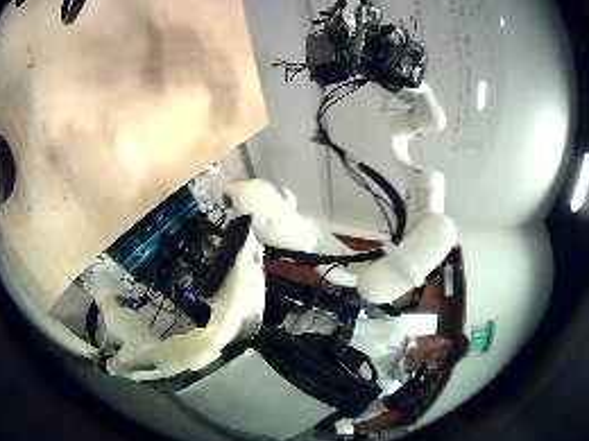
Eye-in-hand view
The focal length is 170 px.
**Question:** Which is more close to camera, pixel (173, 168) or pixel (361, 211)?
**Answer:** Pixel (173, 168).

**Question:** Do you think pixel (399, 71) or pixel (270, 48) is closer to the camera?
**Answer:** Pixel (399, 71).

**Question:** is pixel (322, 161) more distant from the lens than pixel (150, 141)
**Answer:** Yep.

